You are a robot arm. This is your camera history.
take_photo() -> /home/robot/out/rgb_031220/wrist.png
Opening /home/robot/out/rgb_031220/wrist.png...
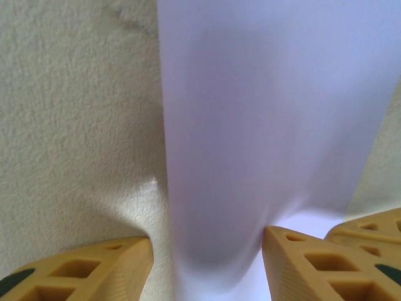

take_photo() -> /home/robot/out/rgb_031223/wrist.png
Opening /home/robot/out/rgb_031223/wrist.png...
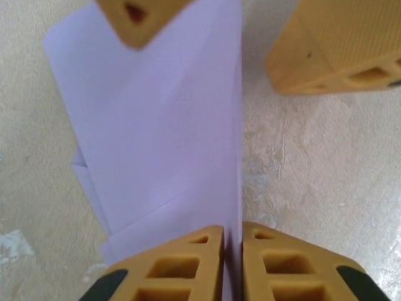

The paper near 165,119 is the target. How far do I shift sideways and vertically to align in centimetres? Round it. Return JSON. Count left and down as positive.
{"left_cm": 3, "down_cm": -2}

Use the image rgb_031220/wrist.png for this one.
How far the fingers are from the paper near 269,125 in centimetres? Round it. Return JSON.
{"result_cm": 5}

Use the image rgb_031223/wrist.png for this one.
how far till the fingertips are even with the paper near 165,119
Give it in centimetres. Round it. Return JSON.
{"result_cm": 5}

